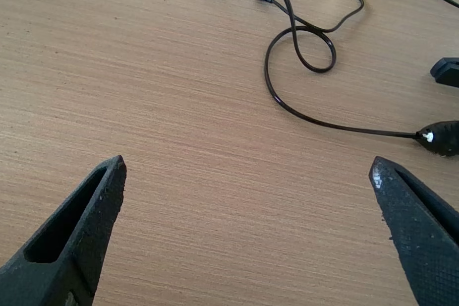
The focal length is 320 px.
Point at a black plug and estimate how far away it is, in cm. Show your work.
Location: (445, 139)
Endpoints: (442, 121), (449, 155)
Span in pixels = sqrt((449 - 442)**2 + (155 - 121)**2) = 35 px
Real span ~ 3.0 cm
Distance = focal length * real span / span in pixels = 320 * 3.0 / 35 = 27.4 cm
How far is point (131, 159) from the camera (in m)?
0.253
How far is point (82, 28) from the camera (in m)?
0.309
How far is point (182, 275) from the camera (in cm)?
21.8
